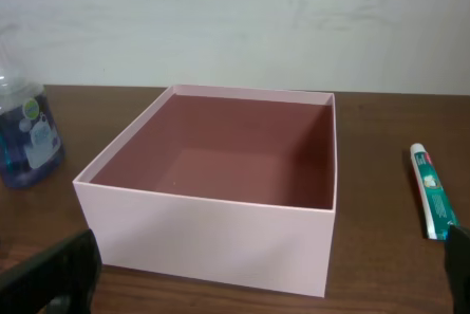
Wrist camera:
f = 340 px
How far ahead of the fingertips, along the gripper's axis, is the bottle in mm?
around 255 mm
left or right for the bottle
left
Which side would I find the soap box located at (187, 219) on relative to my fingers, left or right?
left
Teleop check — nudging the hand 200 mm forward, would it still be short of the soap box? Reply YES or NO.
NO
